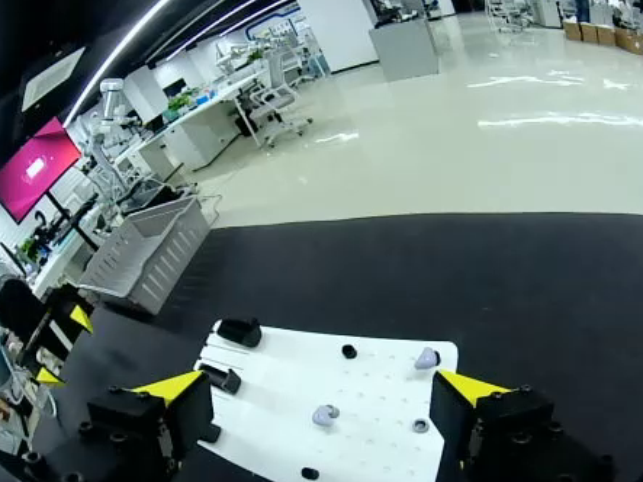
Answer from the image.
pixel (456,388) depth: 88 millimetres
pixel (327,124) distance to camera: 3097 millimetres
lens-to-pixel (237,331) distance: 325 millimetres
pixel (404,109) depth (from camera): 2671 millimetres
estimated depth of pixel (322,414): 230 millimetres
